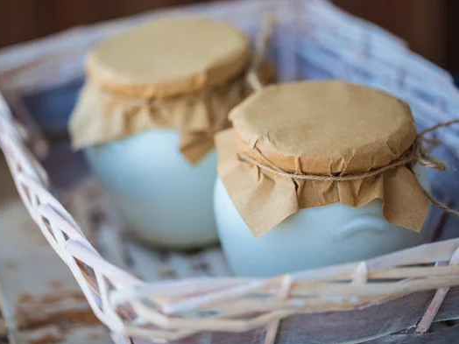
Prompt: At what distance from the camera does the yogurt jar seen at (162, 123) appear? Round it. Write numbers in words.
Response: forty-eight centimetres

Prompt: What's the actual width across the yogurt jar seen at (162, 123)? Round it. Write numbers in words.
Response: seven centimetres

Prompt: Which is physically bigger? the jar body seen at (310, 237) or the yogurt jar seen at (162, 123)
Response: the yogurt jar

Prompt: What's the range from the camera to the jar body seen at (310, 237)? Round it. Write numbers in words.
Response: forty centimetres

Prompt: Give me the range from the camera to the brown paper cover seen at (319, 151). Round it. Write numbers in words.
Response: thirty-nine centimetres

